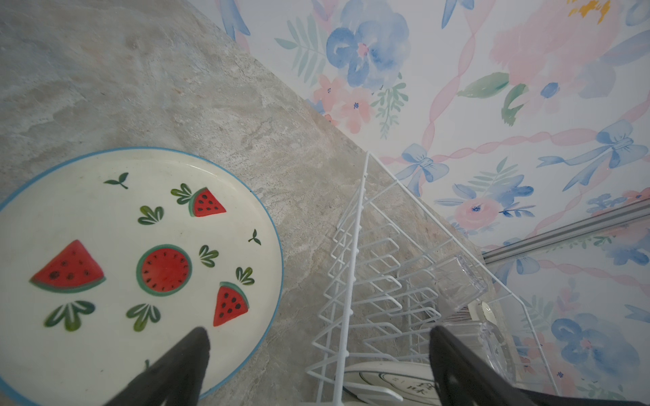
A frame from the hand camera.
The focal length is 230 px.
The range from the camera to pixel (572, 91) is 449 millimeters.
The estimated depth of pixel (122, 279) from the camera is 177 millimeters.
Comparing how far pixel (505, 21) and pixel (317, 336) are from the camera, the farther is pixel (505, 21).
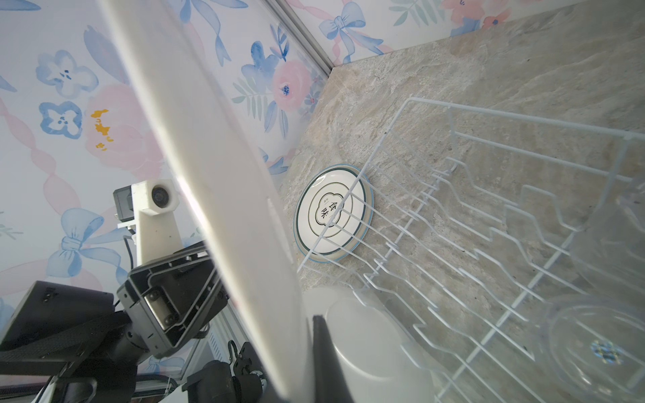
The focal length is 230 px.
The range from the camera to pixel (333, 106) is 632 millimeters.
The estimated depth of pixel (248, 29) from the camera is 578 millimeters.
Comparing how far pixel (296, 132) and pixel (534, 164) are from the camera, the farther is pixel (296, 132).
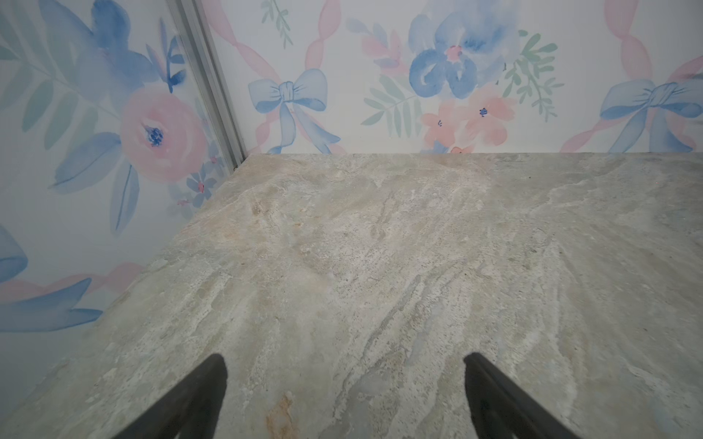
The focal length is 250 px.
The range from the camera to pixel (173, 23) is 363 millimeters.
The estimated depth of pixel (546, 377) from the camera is 169 millimeters.
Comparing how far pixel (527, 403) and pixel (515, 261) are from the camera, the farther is pixel (515, 261).
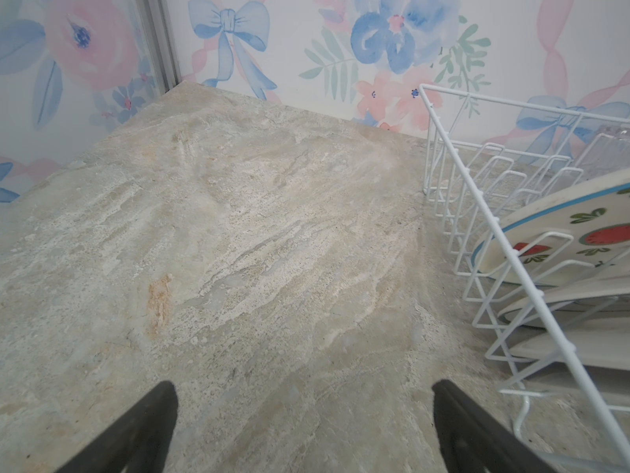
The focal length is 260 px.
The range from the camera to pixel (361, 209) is 340 millimeters.
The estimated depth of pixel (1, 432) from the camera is 155 millimeters.
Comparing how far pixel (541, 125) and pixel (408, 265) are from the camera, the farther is pixel (541, 125).
